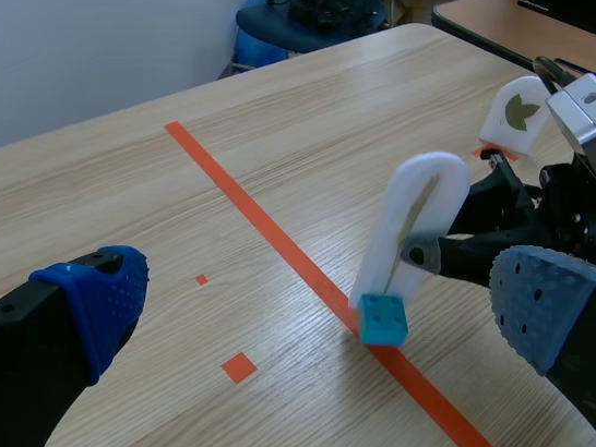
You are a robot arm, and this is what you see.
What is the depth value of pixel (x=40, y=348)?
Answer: 7.8 centimeters
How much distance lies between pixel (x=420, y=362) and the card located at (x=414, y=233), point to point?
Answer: 11.3 centimeters
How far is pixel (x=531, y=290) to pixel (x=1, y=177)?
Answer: 51.4 centimeters
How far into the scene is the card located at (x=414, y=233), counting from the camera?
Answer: 28.5 centimeters
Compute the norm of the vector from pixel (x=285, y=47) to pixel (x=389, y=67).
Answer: 93.8 centimeters
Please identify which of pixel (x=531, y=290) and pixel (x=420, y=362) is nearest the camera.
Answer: pixel (x=531, y=290)
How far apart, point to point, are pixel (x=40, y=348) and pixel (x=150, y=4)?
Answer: 141.6 centimeters
